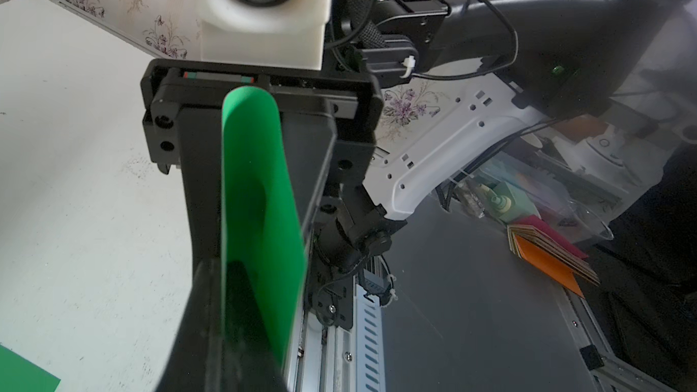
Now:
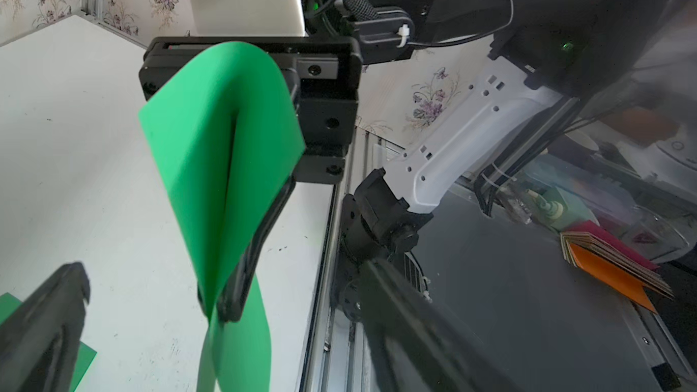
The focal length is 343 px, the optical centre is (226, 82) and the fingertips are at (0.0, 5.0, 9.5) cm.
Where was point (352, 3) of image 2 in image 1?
[364, 32]
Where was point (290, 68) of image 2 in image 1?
[323, 120]
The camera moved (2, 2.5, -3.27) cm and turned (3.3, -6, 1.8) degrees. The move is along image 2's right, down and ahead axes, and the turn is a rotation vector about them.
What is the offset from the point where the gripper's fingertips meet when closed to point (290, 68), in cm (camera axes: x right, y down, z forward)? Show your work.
Same point in image 1: (323, 120)
Lens distortion: small
Corrected for the turn = (323, 120) rotated by (-3.3, 6, -1.8) degrees = (366, 138)
Shift in x = 366 - 290 = 76 px
Pixels from centre = 366 - 226 = 140 px
Depth = (focal length * move right - pixels from centre * move ahead) / shift = (343 * 2 - 140 * (-3.27)) / 76 = (686 - (-457.8)) / 76 = 1143.8 / 76 = 15.0 cm
Right of the camera = (x - centre x) * depth / focal length = (290 - 226) * 15.0 / 343 = 2.8 cm
Down from the camera = (y - centre y) * depth / focal length = (68 - 82) * 15.0 / 343 = -0.6 cm
From the fingertips = (right, down, depth) - fingertips = (2.8, -0.6, 15.0) - (0.0, 5.0, 9.5) = (2.8, -5.6, 5.5) cm
Between the fingers? no
